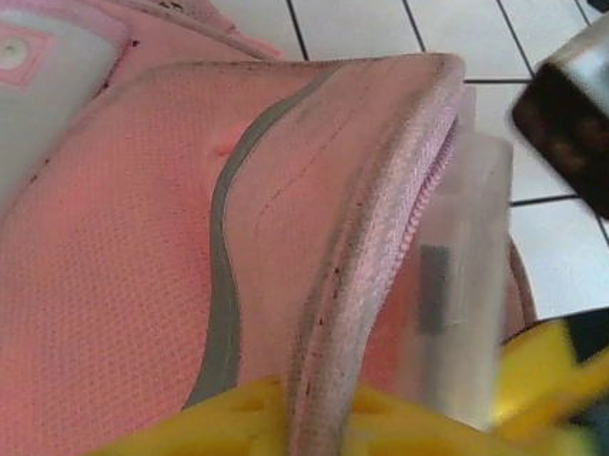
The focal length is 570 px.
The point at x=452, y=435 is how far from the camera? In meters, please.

I'd estimate 0.070 m.

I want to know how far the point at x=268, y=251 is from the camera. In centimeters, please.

Roughly 11.0 cm from the viewpoint.

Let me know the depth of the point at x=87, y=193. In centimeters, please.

The camera is 17.2 cm from the point at x=87, y=193.

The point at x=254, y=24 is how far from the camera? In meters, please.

Estimated at 0.364 m.

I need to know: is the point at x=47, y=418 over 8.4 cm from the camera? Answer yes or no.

yes

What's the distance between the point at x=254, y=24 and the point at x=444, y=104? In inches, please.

Roughly 12.0 in in a straight line.

